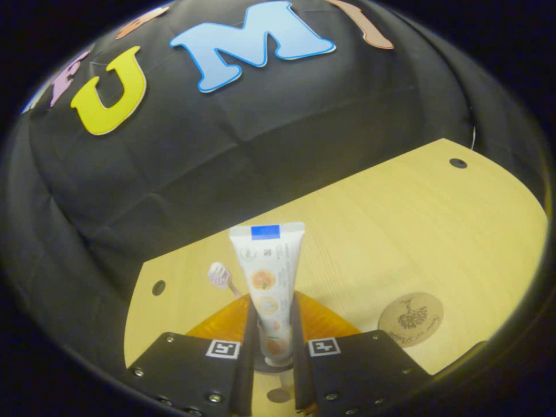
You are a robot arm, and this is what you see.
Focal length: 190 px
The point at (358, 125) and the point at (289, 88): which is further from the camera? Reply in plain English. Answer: The more distant is the point at (358, 125).
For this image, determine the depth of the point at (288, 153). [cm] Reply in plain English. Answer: Its depth is about 45.7 cm.
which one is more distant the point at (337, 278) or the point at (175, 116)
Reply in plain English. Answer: The point at (175, 116) is the more distant one.
